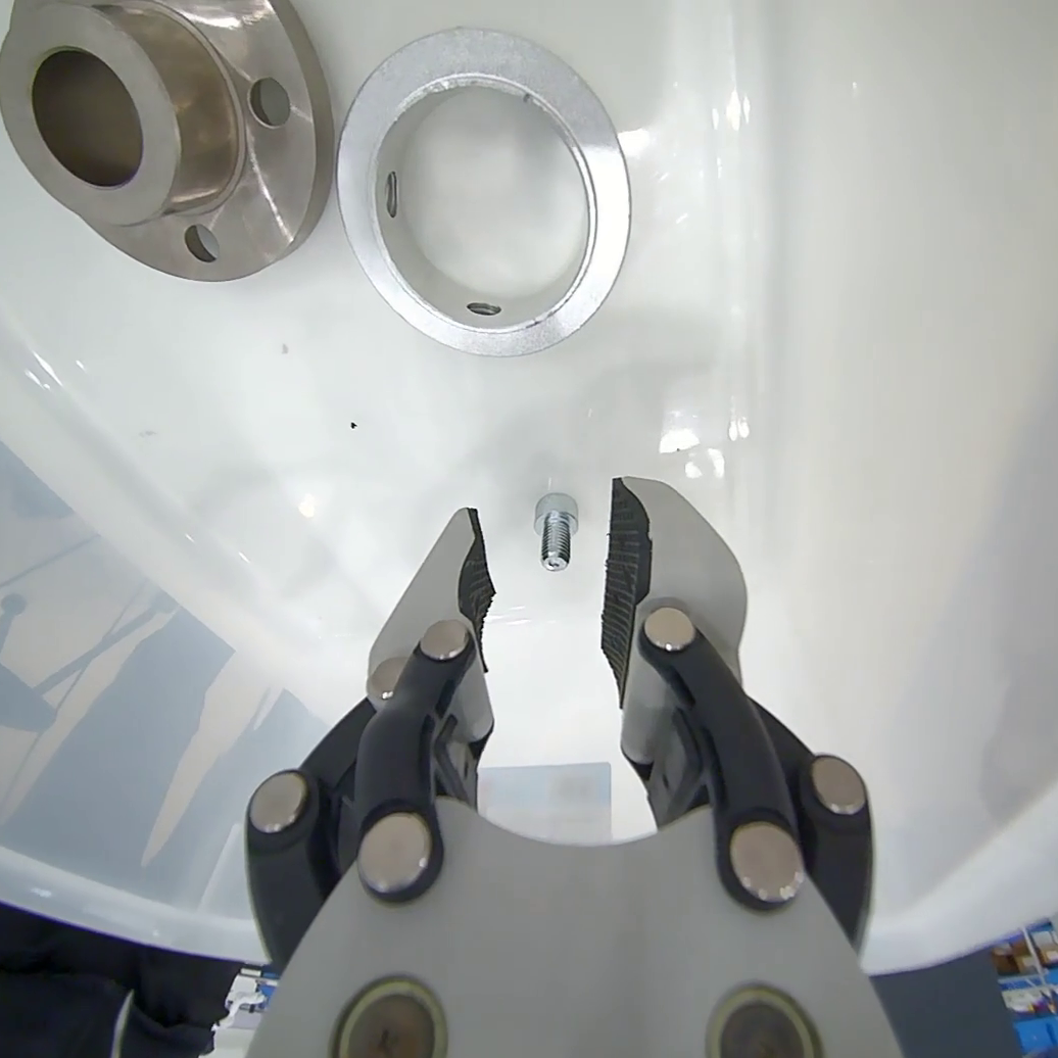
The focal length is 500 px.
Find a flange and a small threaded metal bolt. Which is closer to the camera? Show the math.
Flange: at (432, 68), depth ≈ 7.0 cm
Small threaded metal bolt: at (555, 515), depth ≈ 13.6 cm
Depths: 7.0 < 13.6
Closer to the camera: flange
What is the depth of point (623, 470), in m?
0.13
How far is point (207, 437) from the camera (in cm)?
12.8
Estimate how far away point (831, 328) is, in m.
0.11
